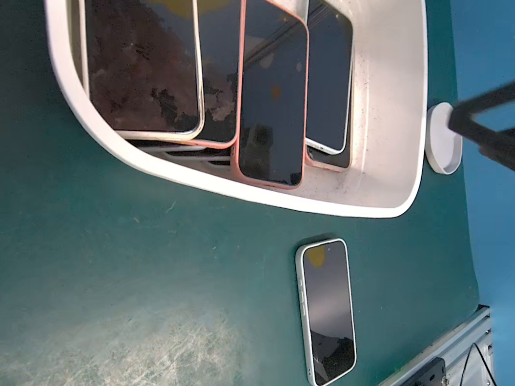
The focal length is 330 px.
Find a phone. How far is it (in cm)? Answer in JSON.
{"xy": [324, 287], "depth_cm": 36.5}
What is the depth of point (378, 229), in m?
0.437
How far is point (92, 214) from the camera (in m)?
0.234
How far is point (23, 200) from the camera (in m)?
0.212
